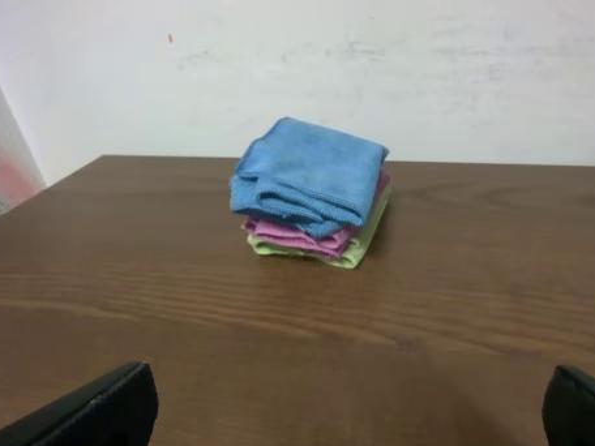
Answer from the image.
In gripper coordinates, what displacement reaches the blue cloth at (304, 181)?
3.7 cm left, then 5.0 cm down, then 28.6 cm forward
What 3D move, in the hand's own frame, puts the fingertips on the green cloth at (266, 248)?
8.0 cm left, then 12.7 cm down, then 30.6 cm forward
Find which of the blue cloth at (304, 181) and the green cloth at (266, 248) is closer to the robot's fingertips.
the blue cloth
